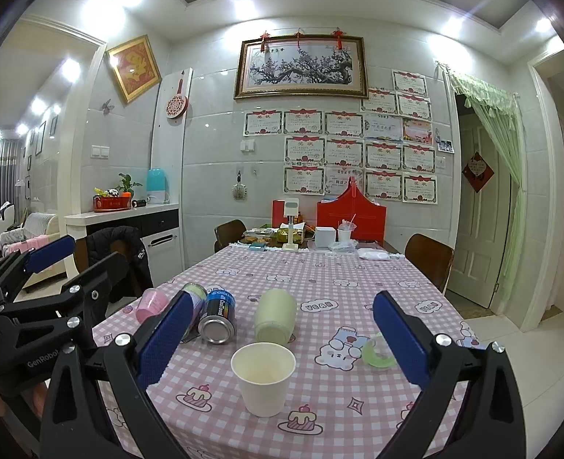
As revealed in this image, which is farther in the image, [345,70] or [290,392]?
[345,70]

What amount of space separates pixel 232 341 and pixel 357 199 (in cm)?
107.9

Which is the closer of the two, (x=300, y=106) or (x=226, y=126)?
(x=300, y=106)

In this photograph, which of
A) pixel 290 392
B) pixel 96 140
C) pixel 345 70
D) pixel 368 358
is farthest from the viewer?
pixel 345 70

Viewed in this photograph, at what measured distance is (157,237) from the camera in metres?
1.449

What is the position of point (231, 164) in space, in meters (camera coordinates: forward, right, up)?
(1.564, -0.366, 0.471)

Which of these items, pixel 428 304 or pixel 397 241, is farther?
pixel 397 241

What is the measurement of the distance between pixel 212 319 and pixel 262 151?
1.348 m

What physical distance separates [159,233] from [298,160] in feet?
3.644

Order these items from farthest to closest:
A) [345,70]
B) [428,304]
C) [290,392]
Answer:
[345,70], [428,304], [290,392]

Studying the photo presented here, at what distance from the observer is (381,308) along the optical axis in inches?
3.93

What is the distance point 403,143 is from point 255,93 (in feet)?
3.643

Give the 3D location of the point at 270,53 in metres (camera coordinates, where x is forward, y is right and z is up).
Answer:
(1.352, -0.092, 1.349)

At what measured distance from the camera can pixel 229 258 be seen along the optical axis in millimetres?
881

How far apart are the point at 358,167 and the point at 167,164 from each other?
1.474m

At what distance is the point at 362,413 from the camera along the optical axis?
0.692 feet

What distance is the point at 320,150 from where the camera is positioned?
1434 mm

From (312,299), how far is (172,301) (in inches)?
20.14

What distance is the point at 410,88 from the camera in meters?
1.216

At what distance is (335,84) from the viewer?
51.78 inches

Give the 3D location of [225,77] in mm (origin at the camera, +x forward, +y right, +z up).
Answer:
(1458, -445, 1205)

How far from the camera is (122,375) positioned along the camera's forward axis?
0.047 m

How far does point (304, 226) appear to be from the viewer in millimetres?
1203
